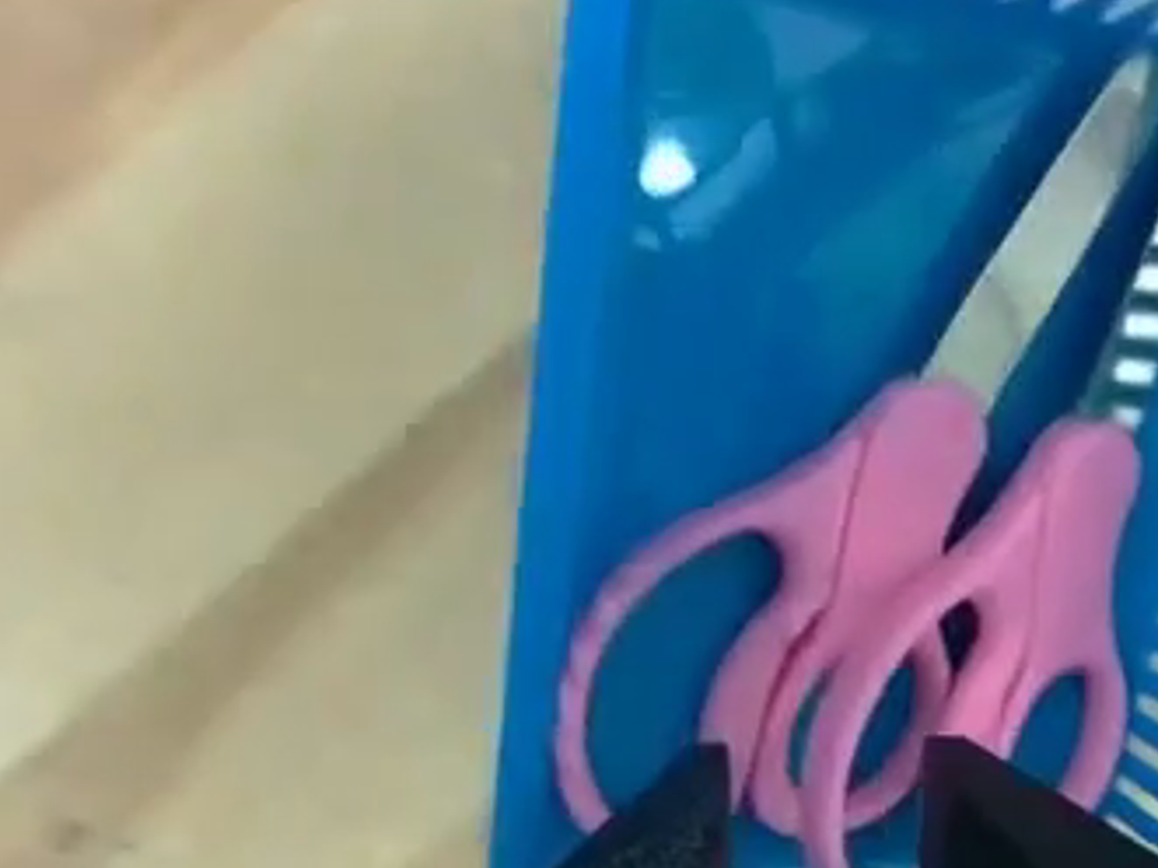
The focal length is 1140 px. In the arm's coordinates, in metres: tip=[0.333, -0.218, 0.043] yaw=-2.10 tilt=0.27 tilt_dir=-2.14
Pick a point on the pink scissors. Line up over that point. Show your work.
Pink scissors: pixel (858, 509)
Going straight down, the gripper lands at: (694, 592)
Offset right in the image ≈ 0.020 m
Offset up in the image ≈ 0.013 m
Image right, in the arm's axes = (cos(yaw), sin(yaw)) = (cos(-2.10), sin(-2.10)) = (-0.505, -0.863)
Image up, in the arm's axes = (-sin(yaw), cos(yaw)) = (0.863, -0.505)
Move = offset right × image right + offset up × image up = 0.020 × (-0.505, -0.863) + 0.013 × (0.863, -0.505) = (0.001, -0.024) m
Target = tip + move = (0.333, -0.218) + (0.001, -0.024) = (0.334, -0.242) m
Distance to move = √(0.001² + (-0.024)²) = 0.024 m
Lined up before moving (within 0.02 m)? 0.024 ≥ 0.02, so no
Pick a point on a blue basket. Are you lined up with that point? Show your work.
Blue basket: pixel (827, 92)
Going straight down, the gripper lands at: (694, 592)
Offset right in the image ≈ 0.018 m
Offset up in the image ≈ 0.065 m
Image right, in the arm's axes = (cos(yaw), sin(yaw)) = (cos(-2.10), sin(-2.10)) = (-0.505, -0.863)
Image up, in the arm's axes = (-sin(yaw), cos(yaw)) = (0.863, -0.505)
Move = offset right × image right + offset up × image up = 0.018 × (-0.505, -0.863) + 0.065 × (0.863, -0.505) = (0.047, -0.048) m
Target = tip + move = (0.333, -0.218) + (0.047, -0.048) = (0.380, -0.266) m
Distance to move = √(0.047² + (-0.048)²) = 0.067 m
Lined up (within 0.02 m)? 0.067 ≥ 0.02, so no
